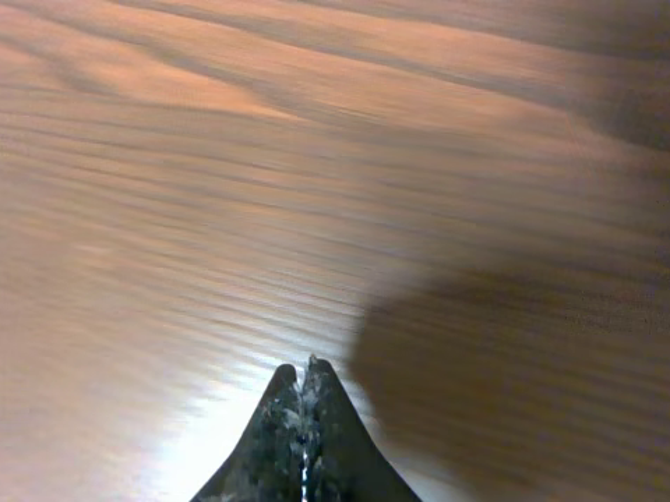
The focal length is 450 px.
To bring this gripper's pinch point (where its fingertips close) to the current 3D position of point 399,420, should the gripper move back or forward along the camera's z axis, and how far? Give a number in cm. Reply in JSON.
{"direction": "forward", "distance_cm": 2.1}

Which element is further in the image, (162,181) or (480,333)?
(162,181)

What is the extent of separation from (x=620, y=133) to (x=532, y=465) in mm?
81

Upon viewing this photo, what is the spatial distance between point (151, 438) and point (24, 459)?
0.049 meters

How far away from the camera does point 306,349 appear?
0.123 meters

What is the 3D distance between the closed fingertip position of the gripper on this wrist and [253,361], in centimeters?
3.4

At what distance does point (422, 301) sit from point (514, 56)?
0.226 ft

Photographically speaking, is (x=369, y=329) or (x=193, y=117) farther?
(x=193, y=117)

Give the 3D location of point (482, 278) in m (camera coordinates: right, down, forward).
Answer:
(0.036, 0.007, 0.116)

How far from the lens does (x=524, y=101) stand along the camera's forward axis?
0.120 meters

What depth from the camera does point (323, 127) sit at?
0.131 meters

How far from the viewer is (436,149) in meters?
0.123

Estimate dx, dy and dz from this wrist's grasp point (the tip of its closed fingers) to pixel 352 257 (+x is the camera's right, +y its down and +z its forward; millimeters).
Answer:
(13, -33, 29)

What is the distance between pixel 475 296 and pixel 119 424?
109 mm

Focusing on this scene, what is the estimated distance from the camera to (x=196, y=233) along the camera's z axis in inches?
5.32

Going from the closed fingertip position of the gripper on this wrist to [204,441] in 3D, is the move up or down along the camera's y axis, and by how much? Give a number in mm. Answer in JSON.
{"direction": "down", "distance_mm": 20}

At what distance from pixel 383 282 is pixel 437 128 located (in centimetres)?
4.4

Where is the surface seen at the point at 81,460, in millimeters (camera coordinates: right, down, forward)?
(-78, 65, 133)

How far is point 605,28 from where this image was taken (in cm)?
11.9

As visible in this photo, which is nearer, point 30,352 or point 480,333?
point 480,333

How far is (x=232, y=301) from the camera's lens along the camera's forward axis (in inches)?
5.09

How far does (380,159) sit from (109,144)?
0.092m

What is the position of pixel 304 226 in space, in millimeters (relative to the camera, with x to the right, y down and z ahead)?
(-9, -7, 128)

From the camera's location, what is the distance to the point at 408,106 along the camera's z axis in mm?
127

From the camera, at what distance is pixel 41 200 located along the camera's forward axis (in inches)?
5.93
